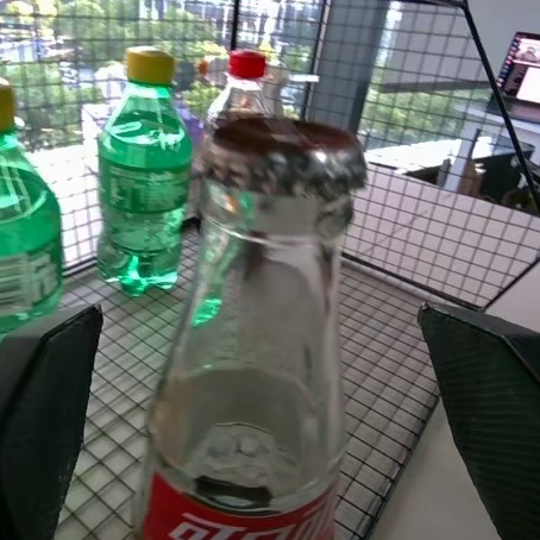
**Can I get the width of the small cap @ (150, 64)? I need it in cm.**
2.8

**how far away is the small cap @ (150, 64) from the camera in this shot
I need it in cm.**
27.4

